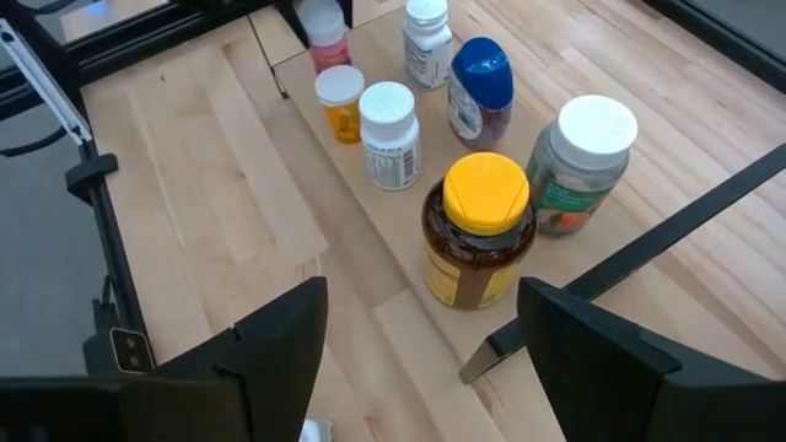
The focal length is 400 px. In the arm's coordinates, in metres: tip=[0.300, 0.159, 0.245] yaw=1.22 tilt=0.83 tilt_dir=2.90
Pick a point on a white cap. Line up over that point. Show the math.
White cap: at (596, 128)
Where the gripper would land: (439, 384)
Offset right in the picture ≈ 0.109 m
Offset up in the picture ≈ 0.139 m
Picture right, in the arm's axes = (cos(yaw), sin(yaw)) = (cos(1.22), sin(1.22)) = (0.344, 0.939)
Picture up, in the arm's axes = (-sin(yaw), cos(yaw)) = (-0.939, 0.344)
Move = offset right · picture right + offset up · picture up = 0.109 · (0.344, 0.939) + 0.139 · (-0.939, 0.344) = (-0.093, 0.150) m
New position = tip + move = (0.300, 0.159) + (-0.093, 0.150) = (0.207, 0.309) m
Length of the move = √((-0.093)² + 0.150²) = 0.176 m
Lined up to begin with (within 0.02 m)? 0.176 ≥ 0.02, so no
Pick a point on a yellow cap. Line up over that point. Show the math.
Yellow cap: at (486, 184)
Where the gripper would land: (439, 384)
Offset right in the picture ≈ 0.032 m
Offset up in the picture ≈ 0.086 m
Picture right, in the arm's axes = (cos(yaw), sin(yaw)) = (cos(1.22), sin(1.22)) = (0.344, 0.939)
Picture up, in the arm's axes = (-sin(yaw), cos(yaw)) = (-0.939, 0.344)
Move = offset right · picture right + offset up · picture up = 0.032 · (0.344, 0.939) + 0.086 · (-0.939, 0.344) = (-0.070, 0.060) m
New position = tip + move = (0.300, 0.159) + (-0.070, 0.060) = (0.230, 0.219) m
Length of the move = √((-0.070)² + 0.060²) = 0.092 m
Lined up to begin with (within 0.02 m)? 0.092 ≥ 0.02, so no
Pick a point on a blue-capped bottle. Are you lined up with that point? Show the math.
Blue-capped bottle: at (482, 73)
Where the gripper would land: (439, 384)
Offset right in the picture ≈ 0.046 m
Offset up in the picture ≈ 0.220 m
Picture right, in the arm's axes = (cos(yaw), sin(yaw)) = (cos(1.22), sin(1.22)) = (0.344, 0.939)
Picture up, in the arm's axes = (-sin(yaw), cos(yaw)) = (-0.939, 0.344)
Move = offset right · picture right + offset up · picture up = 0.046 · (0.344, 0.939) + 0.220 · (-0.939, 0.344) = (-0.191, 0.119) m
New position = tip + move = (0.300, 0.159) + (-0.191, 0.119) = (0.109, 0.278) m
Length of the move = √((-0.191)² + 0.119²) = 0.225 m
Lined up (within 0.02 m)? 0.225 ≥ 0.02, so no
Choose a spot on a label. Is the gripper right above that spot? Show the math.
Label: at (391, 163)
Where the gripper would land: (439, 384)
Offset right in the picture ≈ -0.032 m
Offset up in the picture ≈ 0.169 m
Picture right, in the arm's axes = (cos(yaw), sin(yaw)) = (cos(1.22), sin(1.22)) = (0.344, 0.939)
Picture up, in the arm's axes = (-sin(yaw), cos(yaw)) = (-0.939, 0.344)
Move = offset right · picture right + offset up · picture up = -0.032 · (0.344, 0.939) + 0.169 · (-0.939, 0.344) = (-0.170, 0.028) m
New position = tip + move = (0.300, 0.159) + (-0.170, 0.028) = (0.130, 0.187) m
Length of the move = √((-0.170)² + 0.028²) = 0.172 m
Lined up (within 0.02 m)? 0.172 ≥ 0.02, so no
